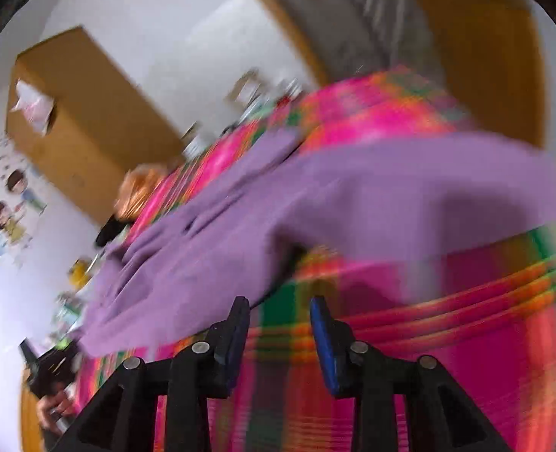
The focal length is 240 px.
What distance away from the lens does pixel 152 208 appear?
1.885 ft

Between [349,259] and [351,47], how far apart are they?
4.934 feet

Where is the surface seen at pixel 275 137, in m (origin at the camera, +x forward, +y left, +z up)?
(0.350, 0.004, 0.140)

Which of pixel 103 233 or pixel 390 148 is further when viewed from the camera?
pixel 103 233

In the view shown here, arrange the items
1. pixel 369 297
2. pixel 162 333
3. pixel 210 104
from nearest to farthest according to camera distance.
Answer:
pixel 369 297, pixel 162 333, pixel 210 104

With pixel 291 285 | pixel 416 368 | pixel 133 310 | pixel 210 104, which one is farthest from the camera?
pixel 210 104

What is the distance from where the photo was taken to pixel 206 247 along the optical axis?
0.865 feet

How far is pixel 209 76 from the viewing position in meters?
1.129

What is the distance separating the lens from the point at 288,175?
25.8 cm

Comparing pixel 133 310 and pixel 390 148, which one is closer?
pixel 390 148

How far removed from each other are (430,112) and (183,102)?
1.474 metres

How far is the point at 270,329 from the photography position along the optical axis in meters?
0.164

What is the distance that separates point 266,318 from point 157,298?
166mm

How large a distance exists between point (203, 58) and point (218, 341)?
1.442 meters

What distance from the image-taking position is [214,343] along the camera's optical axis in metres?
0.078

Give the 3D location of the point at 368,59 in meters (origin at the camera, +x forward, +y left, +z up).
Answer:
(1.117, -0.561, 1.060)

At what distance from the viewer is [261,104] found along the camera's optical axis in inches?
40.83

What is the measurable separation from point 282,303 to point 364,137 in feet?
0.689

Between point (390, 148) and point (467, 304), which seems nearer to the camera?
point (467, 304)

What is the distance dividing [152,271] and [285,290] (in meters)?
0.212

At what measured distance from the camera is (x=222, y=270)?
223 millimetres

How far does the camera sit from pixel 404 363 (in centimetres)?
6.5

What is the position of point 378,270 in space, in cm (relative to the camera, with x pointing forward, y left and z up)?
(14.8, -6.9, -3.0)
